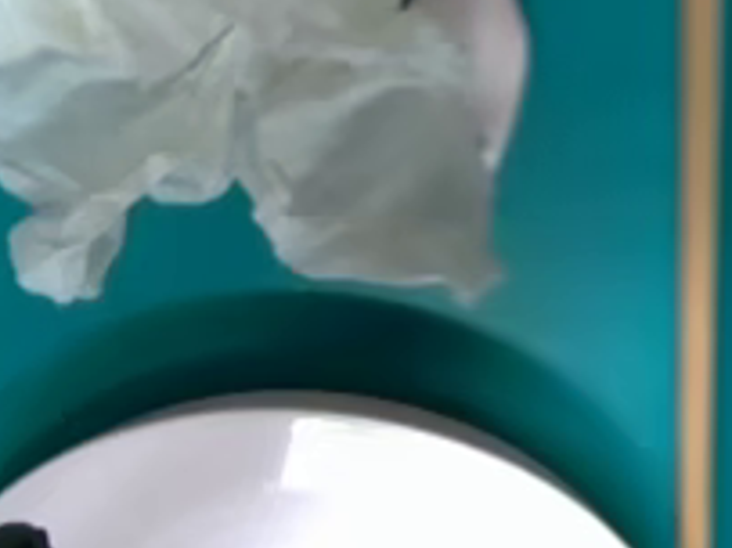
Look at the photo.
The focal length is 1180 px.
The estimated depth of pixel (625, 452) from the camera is 26.9 cm.
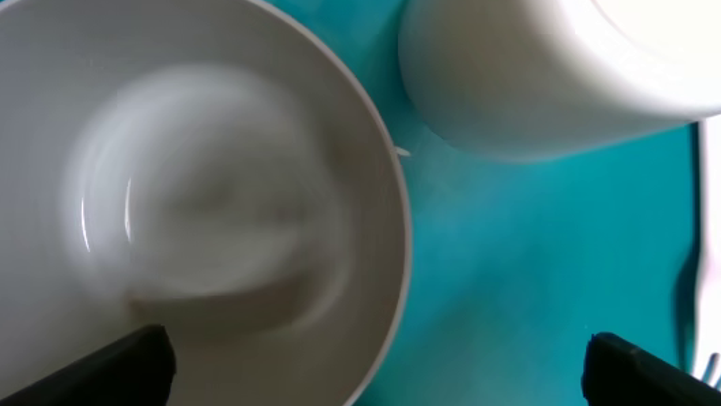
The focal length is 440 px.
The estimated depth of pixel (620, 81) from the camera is 6.1 cm.
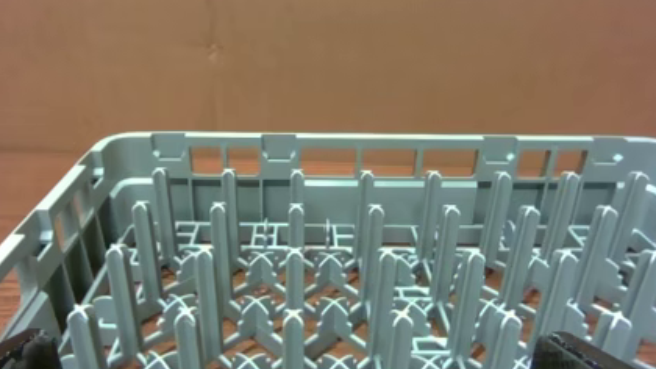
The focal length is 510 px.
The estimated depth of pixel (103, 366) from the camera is 25.8 cm.
